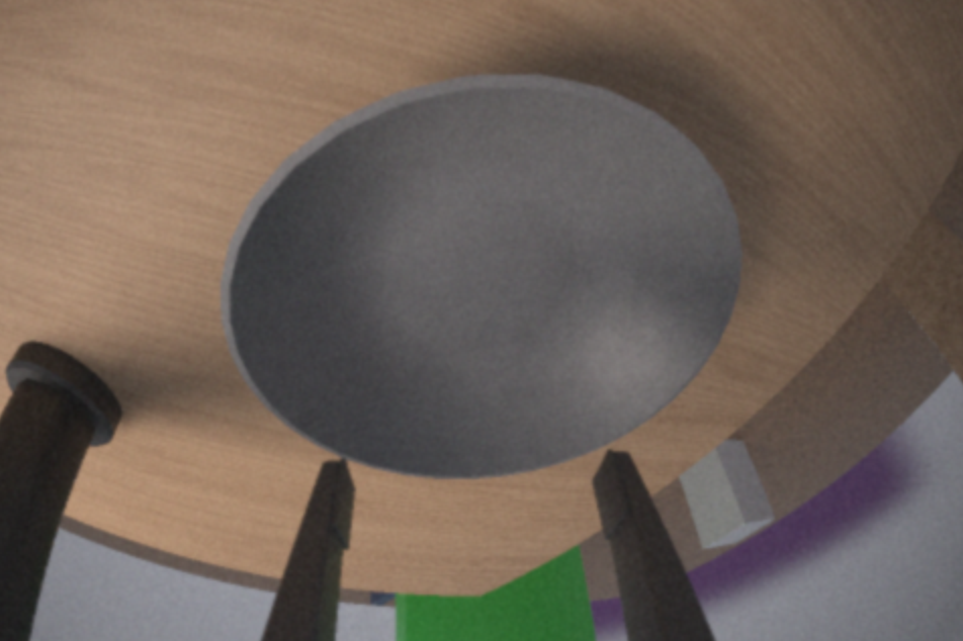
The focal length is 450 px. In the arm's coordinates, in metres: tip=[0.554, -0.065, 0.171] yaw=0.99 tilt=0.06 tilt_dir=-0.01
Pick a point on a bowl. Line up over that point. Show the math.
Bowl: pixel (482, 278)
Going straight down, the gripper lands at: (455, 273)
Offset right in the image ≈ 0.010 m
Offset up in the image ≈ -0.003 m
Image right, in the arm's axes = (cos(yaw), sin(yaw)) = (cos(0.99), sin(0.99)) = (0.549, 0.836)
Image up, in the arm's axes = (-sin(yaw), cos(yaw)) = (-0.836, 0.549)
Move = offset right × image right + offset up × image up = 0.010 × (0.549, 0.836) + (-0.003) × (-0.836, 0.549) = (0.008, 0.007) m
Target = tip + move = (0.554, -0.065) + (0.008, 0.007) = (0.562, -0.058) m
Distance to move = √(0.008² + 0.007²) = 0.011 m
Lined up before the move (within 0.02 m)? 0.011 < 0.02, so yes
